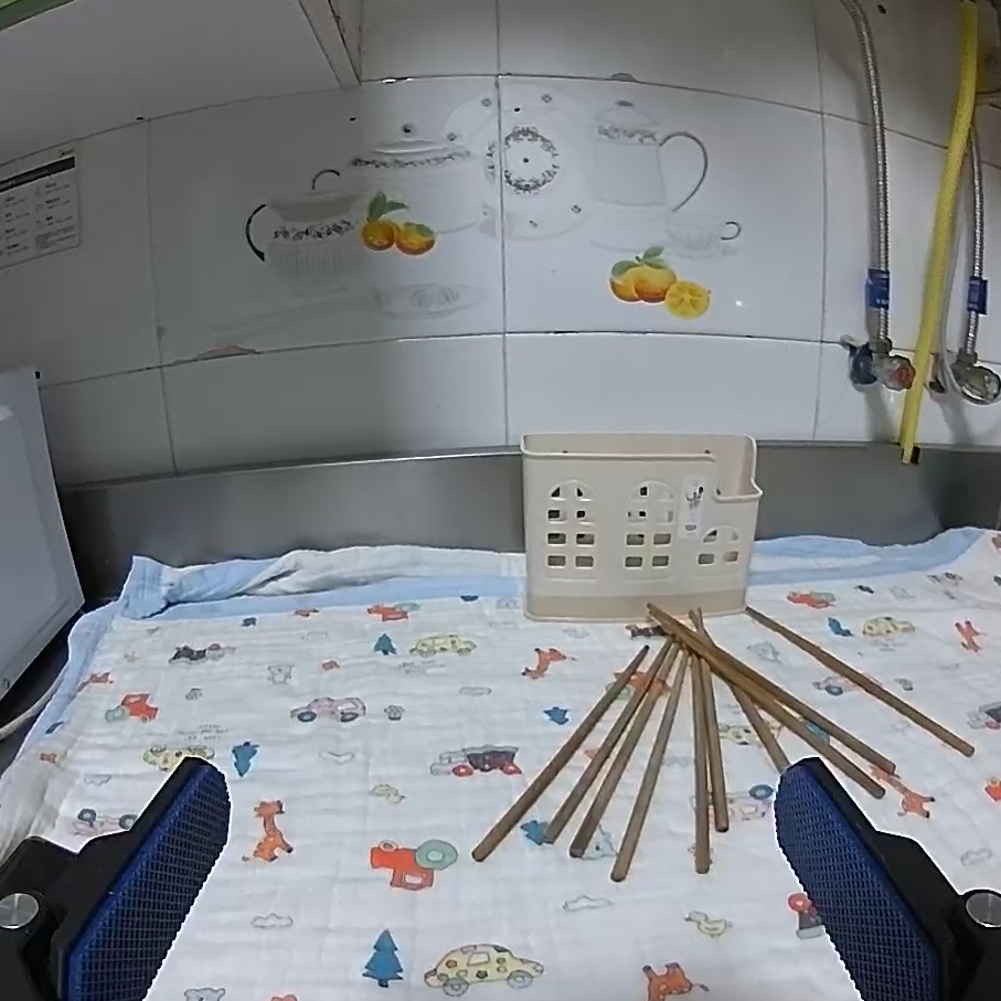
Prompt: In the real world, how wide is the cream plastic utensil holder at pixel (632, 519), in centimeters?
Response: About 19.0 centimeters

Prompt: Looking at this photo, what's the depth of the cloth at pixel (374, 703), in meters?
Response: About 0.460 meters

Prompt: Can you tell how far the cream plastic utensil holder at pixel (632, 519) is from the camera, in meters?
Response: About 0.524 meters

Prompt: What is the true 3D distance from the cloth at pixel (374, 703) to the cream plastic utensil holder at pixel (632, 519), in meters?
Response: About 0.240 meters

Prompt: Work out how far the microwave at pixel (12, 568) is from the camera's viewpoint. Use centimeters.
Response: About 45.9 centimeters

